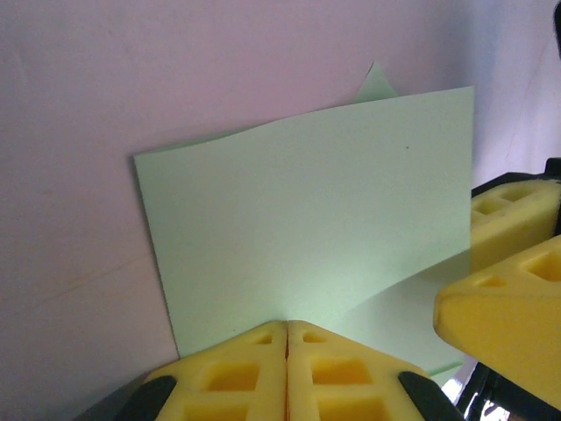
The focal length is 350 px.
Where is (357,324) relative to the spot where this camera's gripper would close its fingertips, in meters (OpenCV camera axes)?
(0.023, 0.002, 0.017)

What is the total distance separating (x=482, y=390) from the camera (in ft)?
1.16

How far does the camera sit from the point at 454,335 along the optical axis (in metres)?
0.09

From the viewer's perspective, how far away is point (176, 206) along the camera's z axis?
0.06m

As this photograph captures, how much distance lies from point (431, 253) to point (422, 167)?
28mm

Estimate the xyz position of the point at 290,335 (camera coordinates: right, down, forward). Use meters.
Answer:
(0.002, 0.029, 0.080)

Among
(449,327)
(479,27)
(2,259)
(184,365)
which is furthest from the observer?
(479,27)

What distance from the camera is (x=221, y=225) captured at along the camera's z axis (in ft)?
0.23

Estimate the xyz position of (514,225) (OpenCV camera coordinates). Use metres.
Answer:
(0.078, 0.005, 0.114)

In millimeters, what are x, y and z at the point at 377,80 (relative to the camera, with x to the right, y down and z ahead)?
(28, -37, 99)

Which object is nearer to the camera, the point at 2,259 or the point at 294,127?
the point at 2,259

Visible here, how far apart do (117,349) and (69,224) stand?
0.03 m

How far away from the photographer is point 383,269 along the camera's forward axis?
0.11 meters

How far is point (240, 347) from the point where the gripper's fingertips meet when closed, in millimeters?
22

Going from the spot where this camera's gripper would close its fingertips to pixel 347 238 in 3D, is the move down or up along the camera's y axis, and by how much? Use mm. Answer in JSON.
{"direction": "up", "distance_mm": 27}

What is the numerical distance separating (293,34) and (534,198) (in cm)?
10.2

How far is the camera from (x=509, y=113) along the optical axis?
0.21 meters

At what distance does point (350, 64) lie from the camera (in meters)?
0.09

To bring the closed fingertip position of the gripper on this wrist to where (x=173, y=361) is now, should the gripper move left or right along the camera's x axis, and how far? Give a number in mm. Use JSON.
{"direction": "left", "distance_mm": 24}

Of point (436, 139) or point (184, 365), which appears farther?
point (436, 139)

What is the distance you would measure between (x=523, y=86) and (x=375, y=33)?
18.3 centimetres

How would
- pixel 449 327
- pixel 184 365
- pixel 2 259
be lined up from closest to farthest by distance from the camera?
pixel 2 259 < pixel 184 365 < pixel 449 327

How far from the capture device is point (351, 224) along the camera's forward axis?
0.10m

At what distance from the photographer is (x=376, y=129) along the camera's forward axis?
0.10m

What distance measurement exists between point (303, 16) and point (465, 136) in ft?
0.22

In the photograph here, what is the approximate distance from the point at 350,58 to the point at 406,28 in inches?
1.18
